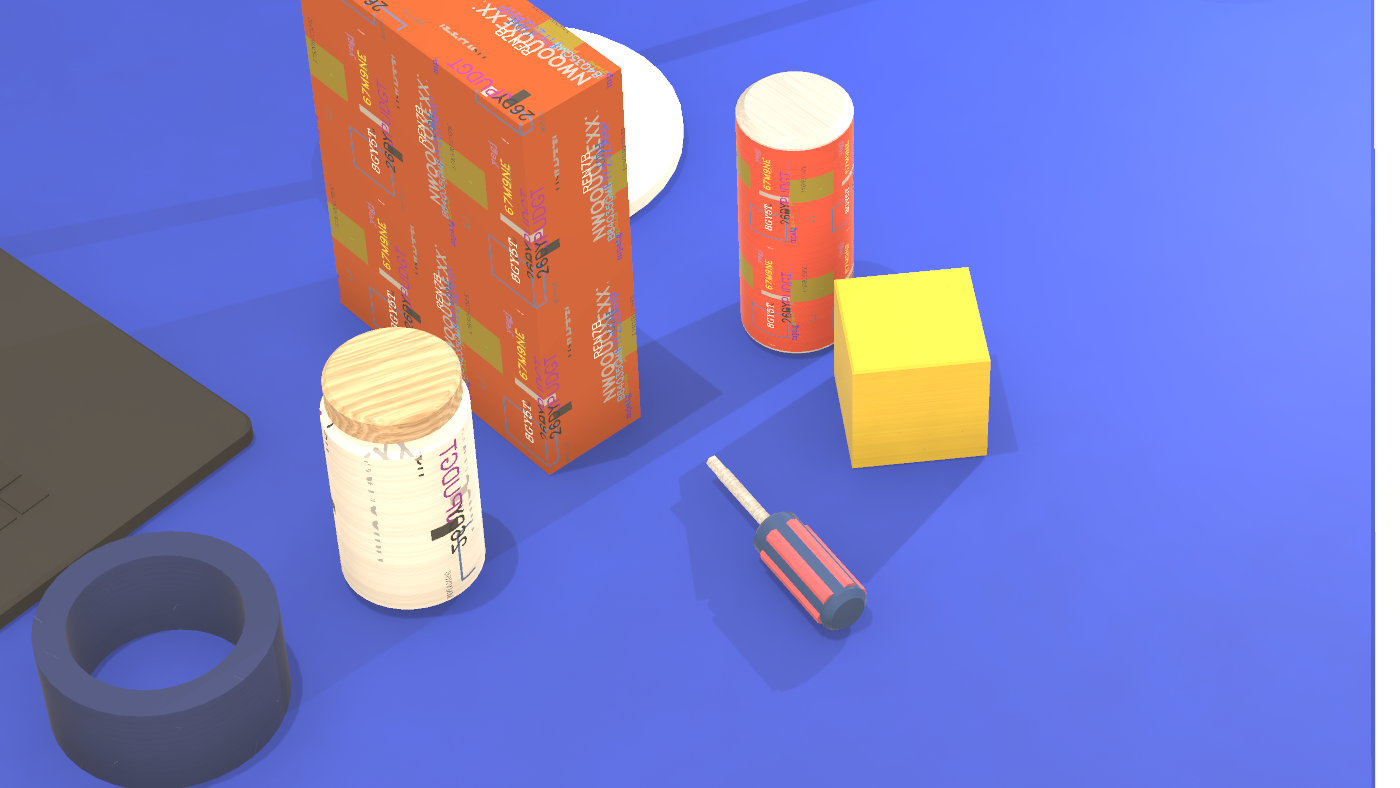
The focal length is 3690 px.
what is distance of the can at (x=794, y=207) to the camera
=> 166 cm.
What's the range from the camera to the screwdriver at (x=800, y=560)?
=> 160 cm.
Length of the straight line joining the screwdriver at (x=800, y=560) and the can at (x=794, y=207)?
=> 17 cm.
